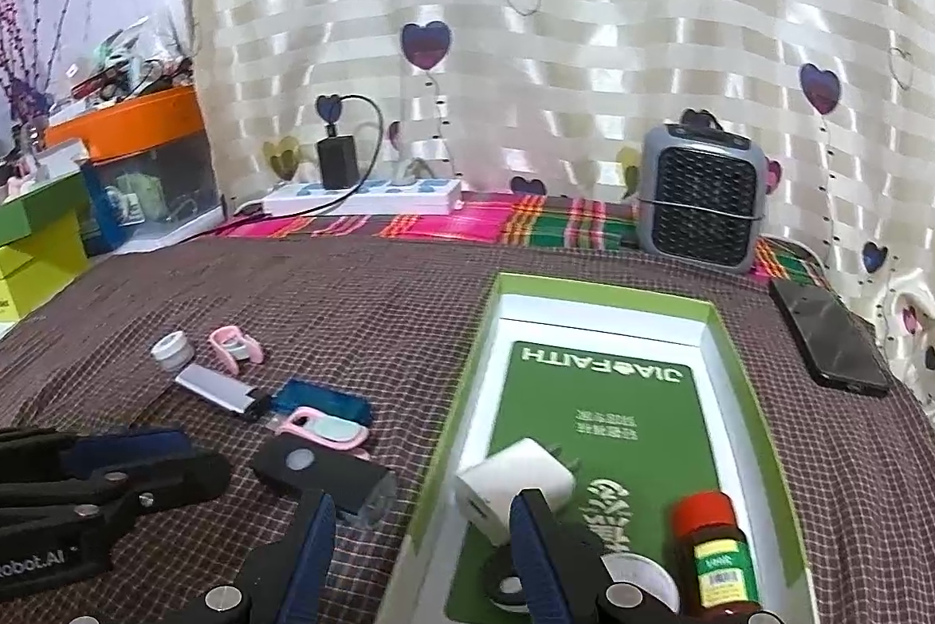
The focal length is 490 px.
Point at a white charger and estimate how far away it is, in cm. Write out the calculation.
Pixel: (489, 486)
Edges: (466, 518), (557, 459)
Span in the image = sqrt((557 - 466)^2 + (518 - 459)^2) = 108 px
Real span: about 4.5 cm
Depth = focal length * real span / span in the image = 490 * 4.5 / 108 = 20.4 cm
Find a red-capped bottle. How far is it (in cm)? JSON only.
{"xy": [715, 547], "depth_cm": 14.1}
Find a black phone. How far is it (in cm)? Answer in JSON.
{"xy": [839, 353], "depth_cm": 26.5}
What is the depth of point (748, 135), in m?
0.43
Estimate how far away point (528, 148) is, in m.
0.55
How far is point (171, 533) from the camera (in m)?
0.21
